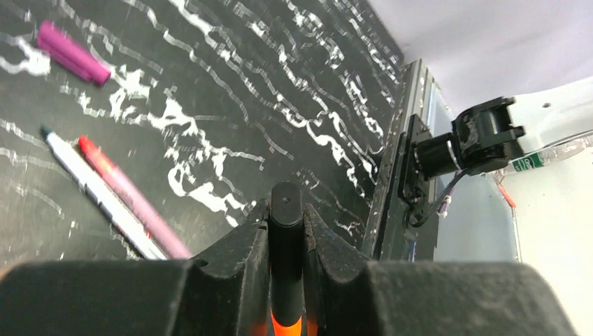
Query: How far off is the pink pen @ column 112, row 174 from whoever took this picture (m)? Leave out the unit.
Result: 0.180
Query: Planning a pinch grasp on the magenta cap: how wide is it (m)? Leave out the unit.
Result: 0.016
